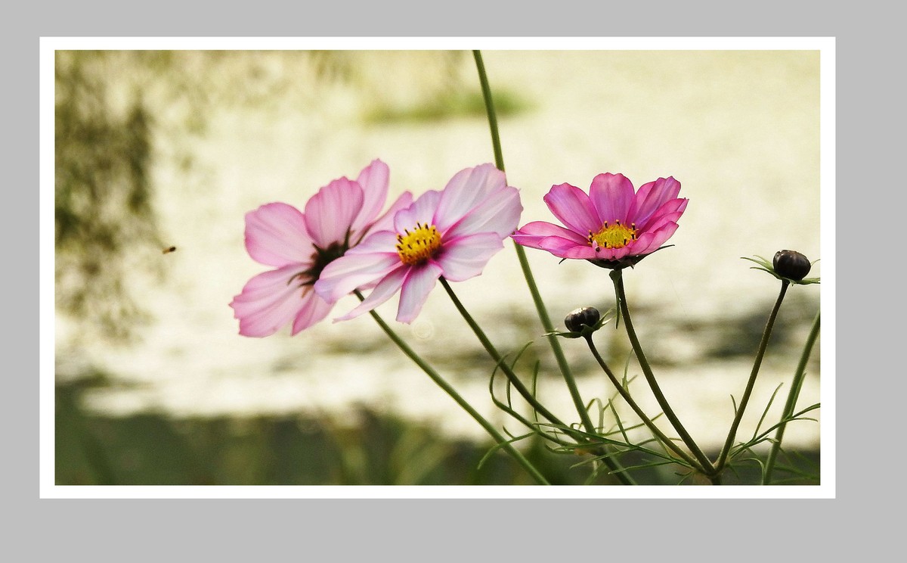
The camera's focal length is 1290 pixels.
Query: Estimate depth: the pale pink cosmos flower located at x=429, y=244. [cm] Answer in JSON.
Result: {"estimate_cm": 42.3}
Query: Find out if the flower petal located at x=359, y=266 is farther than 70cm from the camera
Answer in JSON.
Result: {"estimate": false}
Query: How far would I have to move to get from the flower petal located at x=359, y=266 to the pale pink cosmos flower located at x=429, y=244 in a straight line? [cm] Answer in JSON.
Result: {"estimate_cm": 2.4}
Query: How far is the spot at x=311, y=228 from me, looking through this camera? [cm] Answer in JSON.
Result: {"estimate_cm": 43.4}
